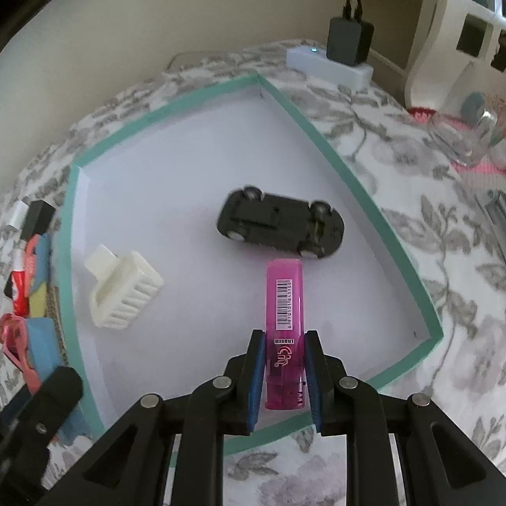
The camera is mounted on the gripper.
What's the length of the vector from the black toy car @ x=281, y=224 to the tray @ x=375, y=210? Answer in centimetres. 5.9
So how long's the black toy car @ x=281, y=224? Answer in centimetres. 7.4
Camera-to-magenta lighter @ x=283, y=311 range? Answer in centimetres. 11.9
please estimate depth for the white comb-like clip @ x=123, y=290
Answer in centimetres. 11.9
